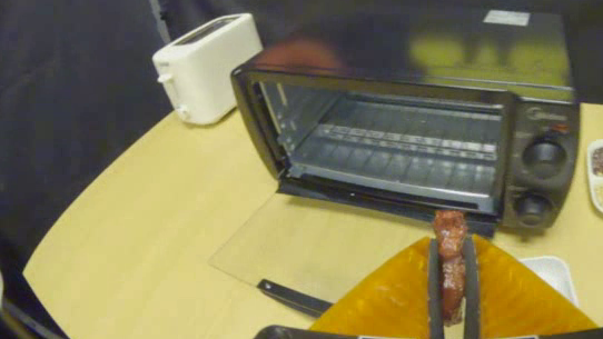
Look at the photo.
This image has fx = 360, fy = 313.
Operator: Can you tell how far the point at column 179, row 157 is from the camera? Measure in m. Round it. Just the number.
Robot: 0.64
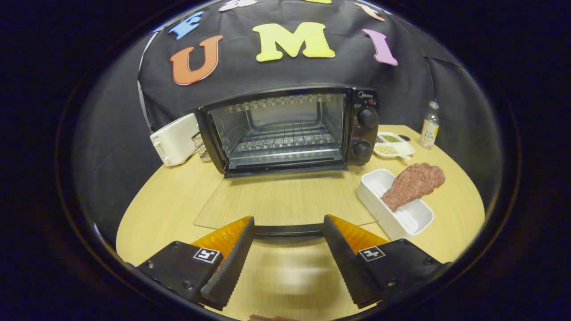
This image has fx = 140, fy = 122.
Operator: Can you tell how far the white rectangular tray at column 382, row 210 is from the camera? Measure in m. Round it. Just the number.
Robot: 0.16
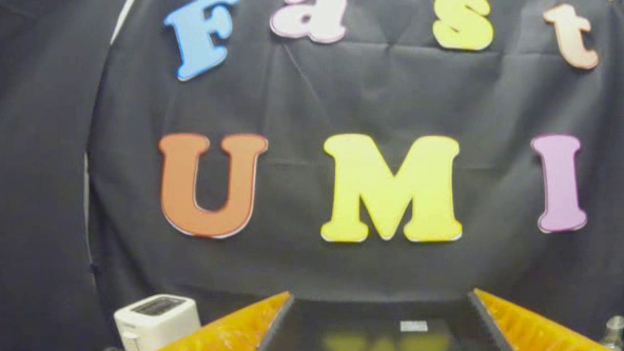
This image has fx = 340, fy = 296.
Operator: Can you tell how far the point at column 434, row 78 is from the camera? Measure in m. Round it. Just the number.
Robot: 0.84
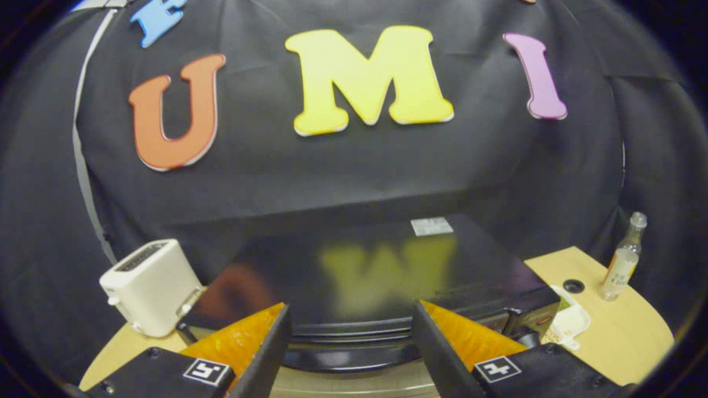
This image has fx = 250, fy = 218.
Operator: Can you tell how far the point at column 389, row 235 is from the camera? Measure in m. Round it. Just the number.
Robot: 0.30
